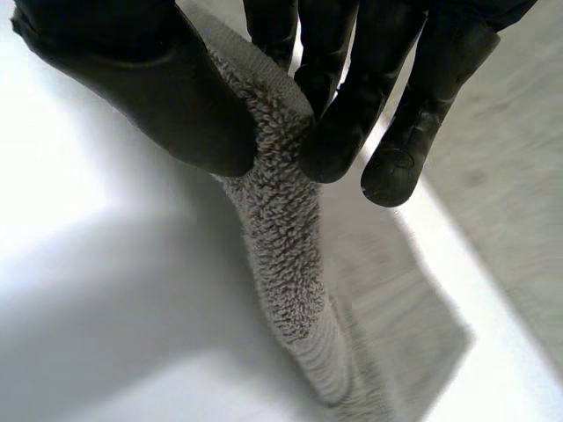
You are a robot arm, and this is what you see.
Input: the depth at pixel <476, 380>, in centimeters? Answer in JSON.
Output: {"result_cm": 36.2}
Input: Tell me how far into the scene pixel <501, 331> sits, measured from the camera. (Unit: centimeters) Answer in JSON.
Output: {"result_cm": 48.9}
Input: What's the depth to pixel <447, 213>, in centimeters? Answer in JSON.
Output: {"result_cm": 62.7}
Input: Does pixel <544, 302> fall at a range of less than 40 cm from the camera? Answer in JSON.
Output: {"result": false}
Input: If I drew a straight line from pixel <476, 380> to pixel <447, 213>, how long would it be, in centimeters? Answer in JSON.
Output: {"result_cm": 33.2}
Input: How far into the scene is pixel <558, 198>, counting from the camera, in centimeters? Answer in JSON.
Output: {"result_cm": 52.9}
